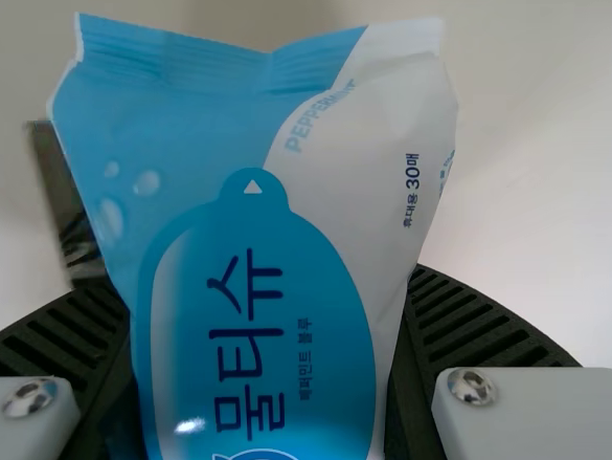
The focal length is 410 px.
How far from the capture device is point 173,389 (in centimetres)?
7.7

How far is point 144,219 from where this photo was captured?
7.6 cm

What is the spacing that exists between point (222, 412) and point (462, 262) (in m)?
0.126

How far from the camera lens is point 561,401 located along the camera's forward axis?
0.062m

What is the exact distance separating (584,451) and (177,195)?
7.5 cm

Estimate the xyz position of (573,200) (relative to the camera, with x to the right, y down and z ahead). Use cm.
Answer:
(11.3, -1.2, 17.1)

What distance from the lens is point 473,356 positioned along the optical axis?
3.11 inches

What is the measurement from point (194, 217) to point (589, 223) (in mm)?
177

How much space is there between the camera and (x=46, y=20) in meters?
0.110

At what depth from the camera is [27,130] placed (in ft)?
0.390

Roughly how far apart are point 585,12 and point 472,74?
4.4cm

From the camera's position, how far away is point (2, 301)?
13.7 centimetres

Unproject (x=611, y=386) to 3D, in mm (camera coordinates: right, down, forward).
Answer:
(49, 25, 65)

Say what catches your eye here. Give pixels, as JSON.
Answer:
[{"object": "wet wipes pack", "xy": [211, 123]}]

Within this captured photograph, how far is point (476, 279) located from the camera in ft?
0.579

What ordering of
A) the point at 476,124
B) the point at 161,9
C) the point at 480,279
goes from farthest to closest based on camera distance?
the point at 480,279 → the point at 476,124 → the point at 161,9

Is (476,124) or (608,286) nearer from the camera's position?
(476,124)

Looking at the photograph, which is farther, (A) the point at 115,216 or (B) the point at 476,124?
(B) the point at 476,124
